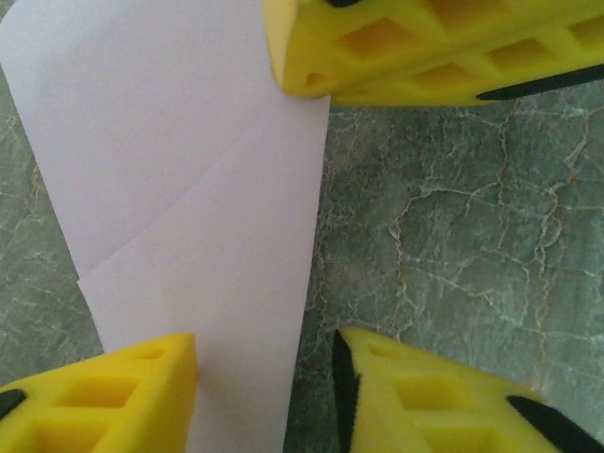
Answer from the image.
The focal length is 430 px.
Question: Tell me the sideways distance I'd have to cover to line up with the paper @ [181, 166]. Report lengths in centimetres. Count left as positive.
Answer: +2.5

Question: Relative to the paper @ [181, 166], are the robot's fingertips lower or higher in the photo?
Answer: lower

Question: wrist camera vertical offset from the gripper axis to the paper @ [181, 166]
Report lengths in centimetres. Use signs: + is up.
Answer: +2.2

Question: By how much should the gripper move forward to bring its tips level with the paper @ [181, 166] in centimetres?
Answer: 5.4

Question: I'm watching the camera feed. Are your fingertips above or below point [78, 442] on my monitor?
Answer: above

